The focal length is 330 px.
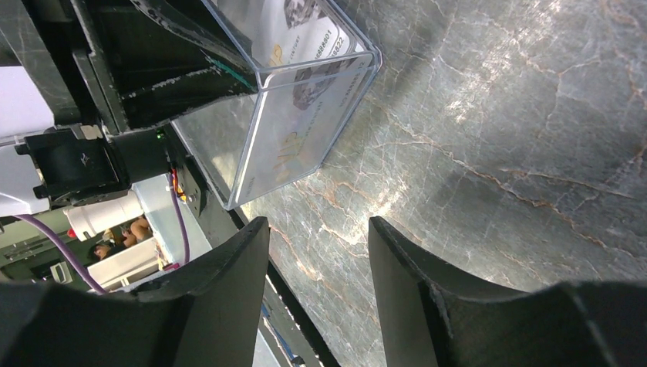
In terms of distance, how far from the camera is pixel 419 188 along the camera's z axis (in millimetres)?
153

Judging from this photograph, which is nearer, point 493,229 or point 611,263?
point 611,263

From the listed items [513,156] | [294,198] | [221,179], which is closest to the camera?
[513,156]

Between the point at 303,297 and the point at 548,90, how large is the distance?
24.7cm

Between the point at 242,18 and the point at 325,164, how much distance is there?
4.14 inches

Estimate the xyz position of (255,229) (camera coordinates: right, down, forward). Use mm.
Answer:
(-25, 17, 121)

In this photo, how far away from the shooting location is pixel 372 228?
0.133 m

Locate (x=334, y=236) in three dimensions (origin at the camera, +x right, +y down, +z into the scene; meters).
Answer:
(0.007, 0.035, 0.222)

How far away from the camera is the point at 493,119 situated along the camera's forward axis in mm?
117

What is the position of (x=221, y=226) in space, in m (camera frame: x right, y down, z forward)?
(-0.122, 0.052, 0.396)

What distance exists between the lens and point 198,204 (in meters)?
0.417

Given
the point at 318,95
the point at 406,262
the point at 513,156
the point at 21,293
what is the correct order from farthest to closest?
the point at 318,95 > the point at 513,156 > the point at 406,262 > the point at 21,293

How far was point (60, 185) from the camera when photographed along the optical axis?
1.103 feet

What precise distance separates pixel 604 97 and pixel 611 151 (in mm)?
16

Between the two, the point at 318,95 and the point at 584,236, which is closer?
the point at 584,236

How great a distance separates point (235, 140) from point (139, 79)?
0.463 feet

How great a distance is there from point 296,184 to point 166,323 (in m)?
0.188

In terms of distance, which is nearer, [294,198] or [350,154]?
[350,154]

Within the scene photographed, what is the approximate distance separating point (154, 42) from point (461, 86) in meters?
0.127

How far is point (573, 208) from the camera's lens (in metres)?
0.107

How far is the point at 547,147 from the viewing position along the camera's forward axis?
10.7 cm

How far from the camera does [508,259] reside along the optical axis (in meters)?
0.131

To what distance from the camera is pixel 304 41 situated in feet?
0.563
